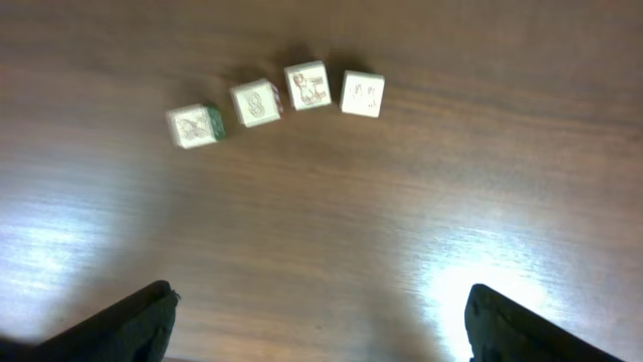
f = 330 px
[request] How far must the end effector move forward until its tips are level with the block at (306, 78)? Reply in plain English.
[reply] The forward offset of the block at (306, 78) from the gripper's fingertips along the gripper's pointing direction is 198 mm.
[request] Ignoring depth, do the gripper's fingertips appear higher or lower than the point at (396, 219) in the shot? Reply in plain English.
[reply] The gripper's fingertips are lower in the shot.
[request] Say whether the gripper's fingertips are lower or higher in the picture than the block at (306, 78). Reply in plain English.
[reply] The gripper's fingertips are lower in the picture.
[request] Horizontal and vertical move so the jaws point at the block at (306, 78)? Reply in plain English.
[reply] To aim the arm at the block at (306, 78), jog it 11 mm left and 36 mm up.
